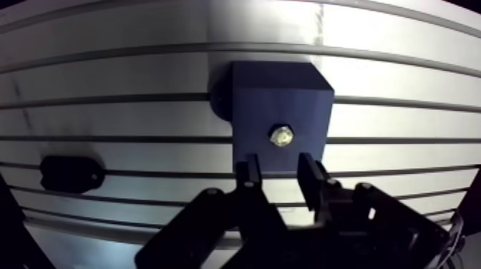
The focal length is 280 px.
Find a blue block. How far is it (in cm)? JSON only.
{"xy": [275, 89], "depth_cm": 18.9}
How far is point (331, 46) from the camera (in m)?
0.24
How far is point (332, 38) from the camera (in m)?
0.23
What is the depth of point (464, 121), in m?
0.27
